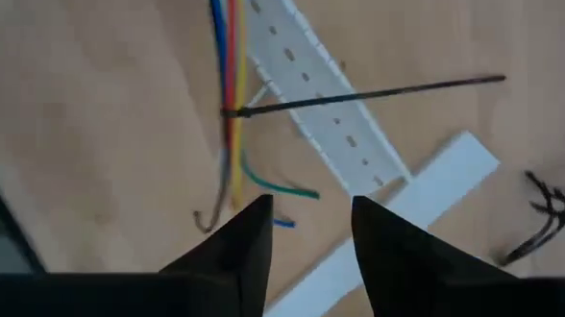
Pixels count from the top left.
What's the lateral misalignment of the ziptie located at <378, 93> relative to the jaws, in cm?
It's 7.3 centimetres to the right.

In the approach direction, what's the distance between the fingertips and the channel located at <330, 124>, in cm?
Roughly 19.4 centimetres.

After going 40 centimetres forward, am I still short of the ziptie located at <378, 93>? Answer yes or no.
no

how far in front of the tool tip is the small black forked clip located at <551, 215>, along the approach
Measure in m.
Something like 0.172 metres.

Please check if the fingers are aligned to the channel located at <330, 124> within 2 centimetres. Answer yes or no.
no

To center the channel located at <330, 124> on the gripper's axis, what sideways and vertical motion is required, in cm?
Move 3.0 centimetres to the right and 2.3 centimetres down.

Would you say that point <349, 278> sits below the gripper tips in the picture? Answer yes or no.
Yes.

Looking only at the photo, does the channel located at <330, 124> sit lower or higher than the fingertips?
The channel located at <330, 124> is higher in the photo.

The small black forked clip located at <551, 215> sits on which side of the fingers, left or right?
Confirmed: right.

